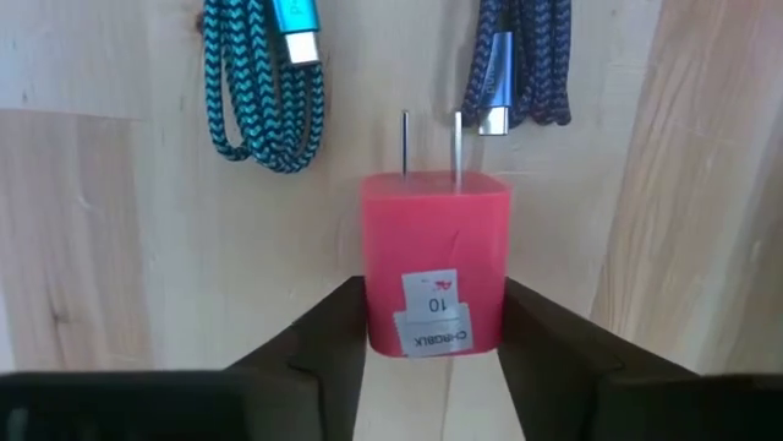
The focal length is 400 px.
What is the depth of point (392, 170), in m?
0.113
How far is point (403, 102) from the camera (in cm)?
10.9
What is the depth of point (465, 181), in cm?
9.7
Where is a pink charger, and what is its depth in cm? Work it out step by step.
Position in the image: (433, 212)
Opposite edges: (363, 235), (507, 235)
Size in pixels = 507 - 363 = 144 px
Actual size ~ 3.1 cm
Depth = focal length * actual size / size in pixels = 400 * 3.1 / 144 = 8.6 cm
